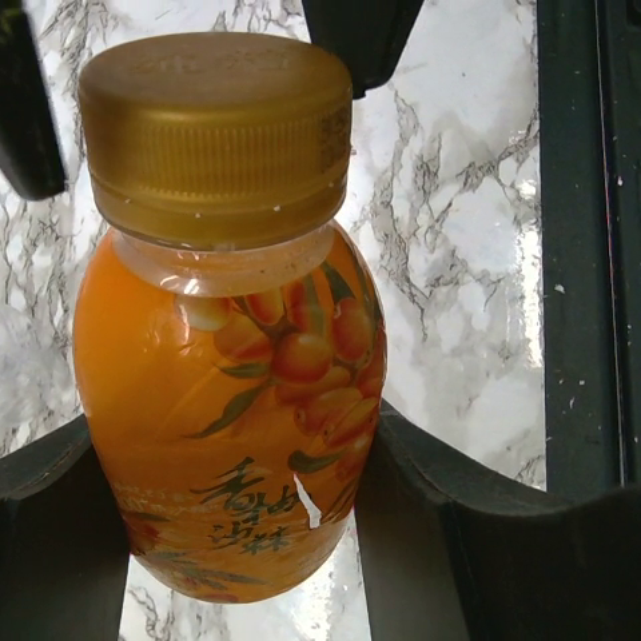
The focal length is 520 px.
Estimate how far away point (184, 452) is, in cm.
8.4
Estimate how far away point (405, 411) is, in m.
0.282
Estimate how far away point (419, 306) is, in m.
0.293
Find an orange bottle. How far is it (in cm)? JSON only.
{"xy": [227, 387], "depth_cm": 8.0}
